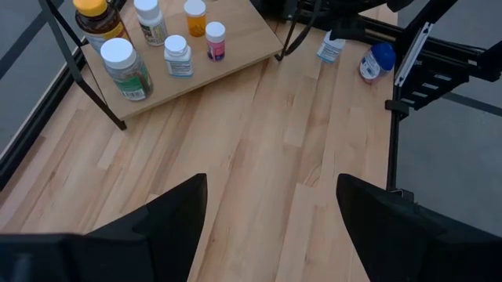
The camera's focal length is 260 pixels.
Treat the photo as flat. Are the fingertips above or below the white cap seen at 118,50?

below

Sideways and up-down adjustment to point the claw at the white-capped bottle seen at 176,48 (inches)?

left 5.9 in, up 2.4 in

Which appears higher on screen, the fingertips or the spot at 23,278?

the fingertips

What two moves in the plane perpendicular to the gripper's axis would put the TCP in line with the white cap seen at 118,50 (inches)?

left 9.0 in, up 2.3 in

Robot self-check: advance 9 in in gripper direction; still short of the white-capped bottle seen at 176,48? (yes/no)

yes

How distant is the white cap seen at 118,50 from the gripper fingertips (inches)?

approximately 16.2 in

